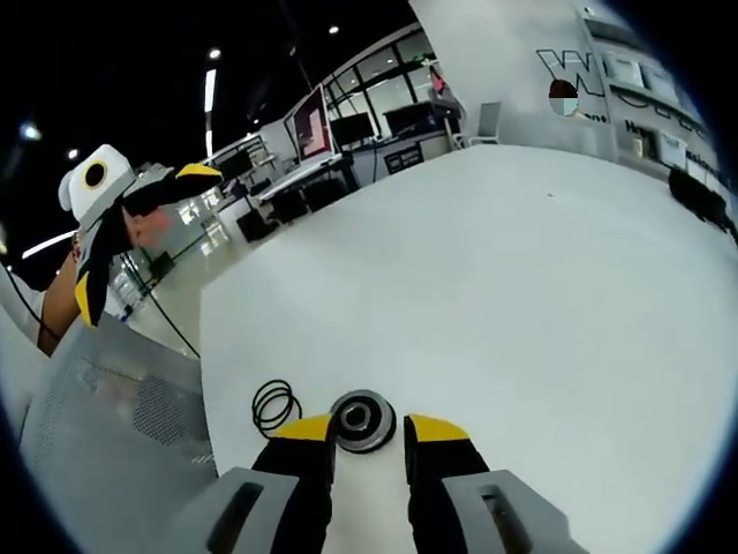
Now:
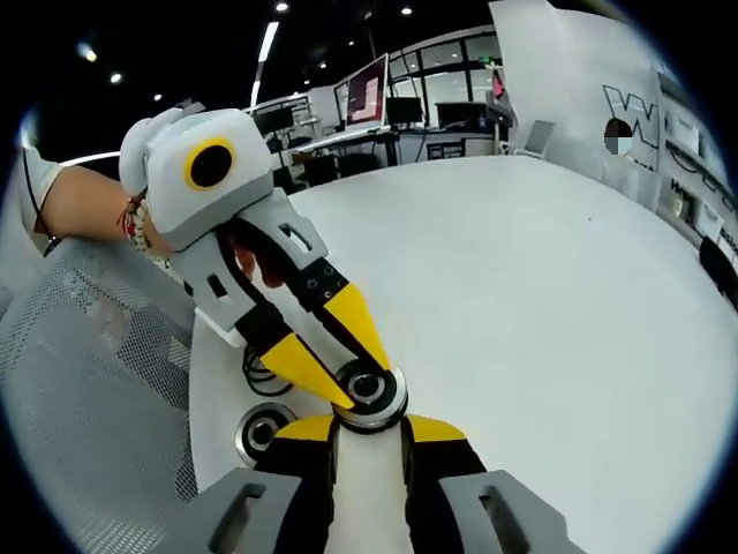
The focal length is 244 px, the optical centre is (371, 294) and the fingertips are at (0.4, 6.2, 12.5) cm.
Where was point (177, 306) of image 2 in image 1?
[182, 372]
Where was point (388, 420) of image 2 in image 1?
[381, 439]
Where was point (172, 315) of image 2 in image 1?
[179, 381]
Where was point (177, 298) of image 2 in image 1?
[180, 364]
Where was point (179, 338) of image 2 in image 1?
[190, 401]
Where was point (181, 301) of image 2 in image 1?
[185, 367]
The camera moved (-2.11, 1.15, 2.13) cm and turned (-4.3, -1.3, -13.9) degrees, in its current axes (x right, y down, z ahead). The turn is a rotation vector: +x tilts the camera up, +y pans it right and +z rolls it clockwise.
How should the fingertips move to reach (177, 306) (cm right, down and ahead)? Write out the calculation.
Same point in image 1: (182, 372)
Lens distortion: too large to triangulate
Depth by eye ≈ 22.1 cm
Right of the camera ≈ -23.1 cm
Down from the camera ≈ 1.4 cm
Offset = (right, down, depth) - fingertips = (-23.1, 1.4, 22.1) - (0.4, 6.2, 12.5) = (-23.5, -4.8, 9.6) cm
Would closing now pinch that exact spot? no
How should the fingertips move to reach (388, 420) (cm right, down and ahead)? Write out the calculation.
Same point in image 1: (381, 439)
Lens distortion: too large to triangulate
Depth by eye ≈ 11.3 cm
Right of the camera ≈ 0.8 cm
Down from the camera ≈ 6.5 cm
Offset = (right, down, depth) - fingertips = (0.8, 6.5, 11.3) - (0.4, 6.2, 12.5) = (0.4, 0.3, -1.2) cm
Would closing now pinch that exact spot? yes
